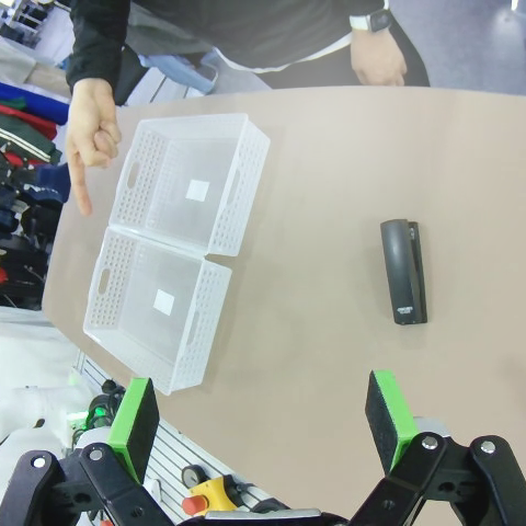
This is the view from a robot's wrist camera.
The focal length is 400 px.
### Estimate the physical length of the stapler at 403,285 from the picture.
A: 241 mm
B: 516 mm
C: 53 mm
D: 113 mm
D

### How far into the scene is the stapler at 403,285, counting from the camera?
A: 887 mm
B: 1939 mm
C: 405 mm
C

